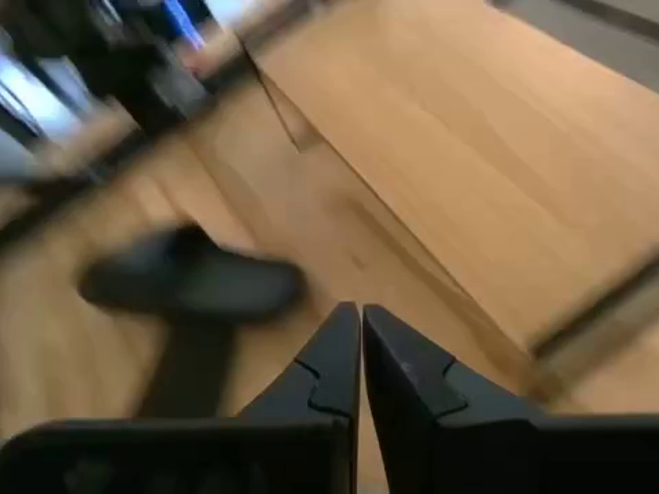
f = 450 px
| depth at the black slide at pixel column 194, row 280 | 46.8 cm |
| distance camera to the point at column 647, row 142 | 29.8 cm |
| measured depth of the point at column 69, row 43 | 38.3 cm |
| the point at column 475, row 376 depth (from camera) | 7.0 cm |
| camera range to the point at column 276, row 220 | 53.6 cm |
| the point at column 225, row 139 depth estimate | 62.6 cm |
| the point at column 273, row 179 z-depth | 56.8 cm |
